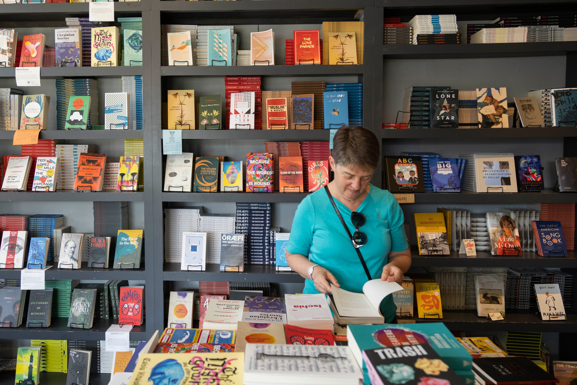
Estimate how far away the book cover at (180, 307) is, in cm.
293.0
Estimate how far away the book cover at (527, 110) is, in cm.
279.7
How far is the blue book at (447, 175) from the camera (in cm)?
283.4
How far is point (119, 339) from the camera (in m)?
2.811
